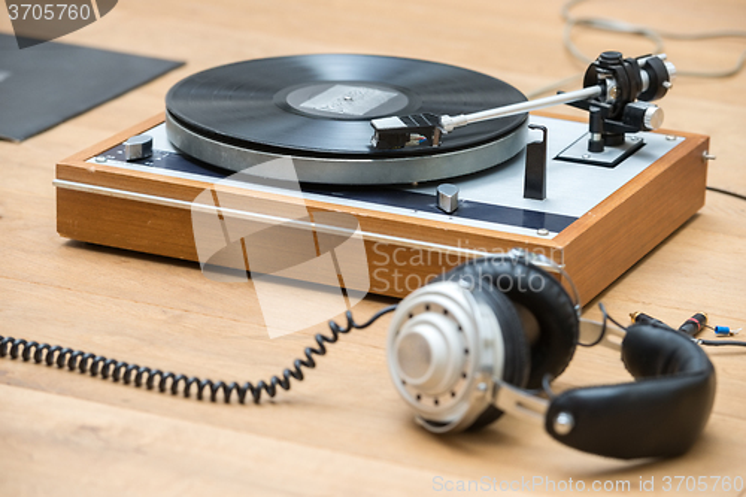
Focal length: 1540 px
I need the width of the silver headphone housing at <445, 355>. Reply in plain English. I'd estimate 8.9 cm.
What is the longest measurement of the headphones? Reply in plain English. That's around 19.6 cm.
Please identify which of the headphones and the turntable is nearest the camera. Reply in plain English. The headphones is in front.
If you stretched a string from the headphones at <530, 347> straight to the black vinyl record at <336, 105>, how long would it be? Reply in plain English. Roughly 39.8 cm in a straight line.
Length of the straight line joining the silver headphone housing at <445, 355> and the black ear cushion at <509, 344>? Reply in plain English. 3.9 cm or so.
